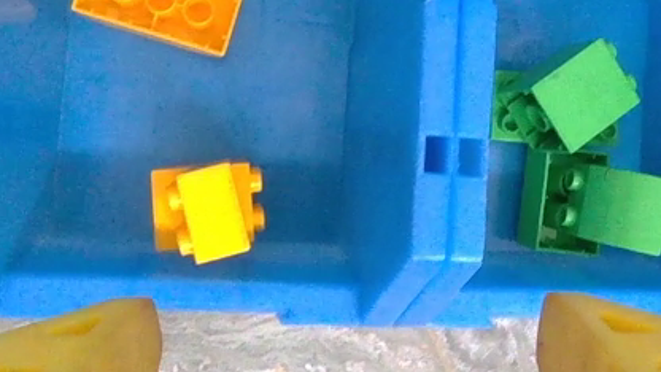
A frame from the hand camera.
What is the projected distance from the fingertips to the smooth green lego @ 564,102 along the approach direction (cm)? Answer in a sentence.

The along-axis distance from the fingertips to the smooth green lego @ 564,102 works out to 15.6 centimeters.

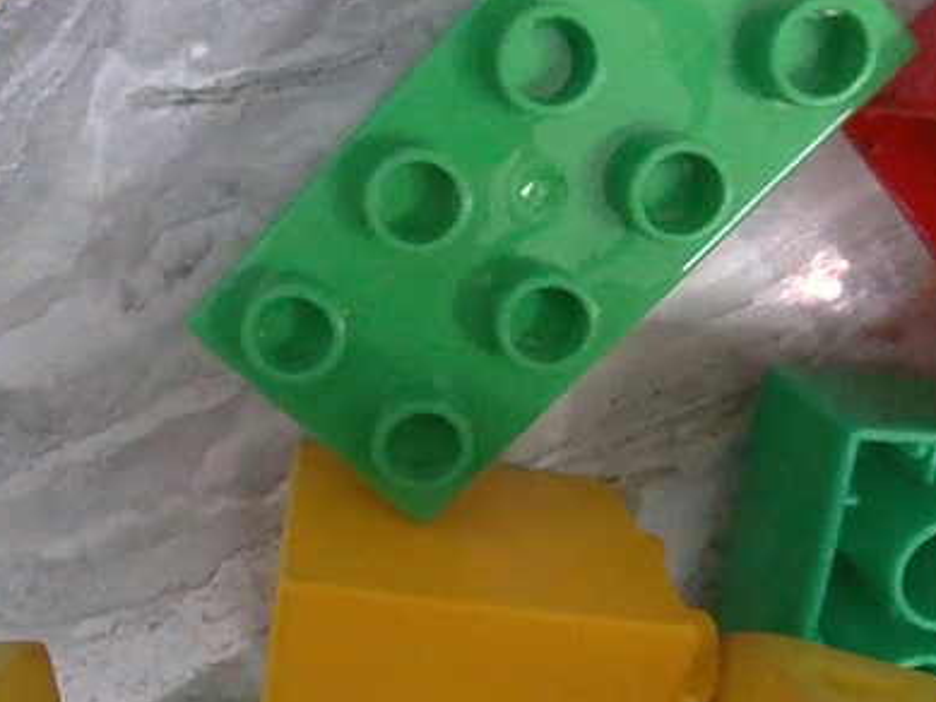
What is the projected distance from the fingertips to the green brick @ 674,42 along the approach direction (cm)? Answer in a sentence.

The along-axis distance from the fingertips to the green brick @ 674,42 works out to 1.5 centimeters.

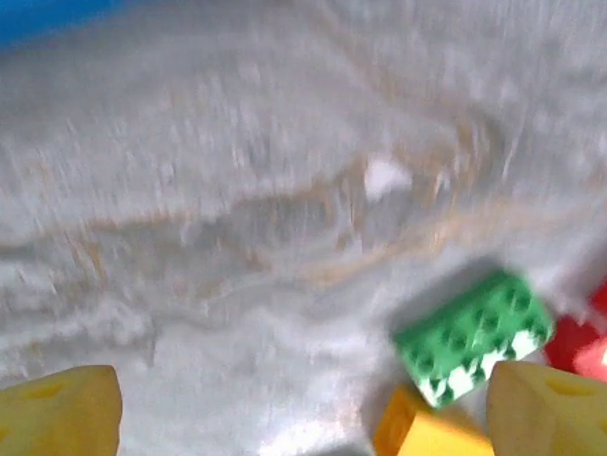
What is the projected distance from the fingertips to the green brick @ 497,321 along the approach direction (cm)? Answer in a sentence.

The along-axis distance from the fingertips to the green brick @ 497,321 works out to 11.5 centimeters.

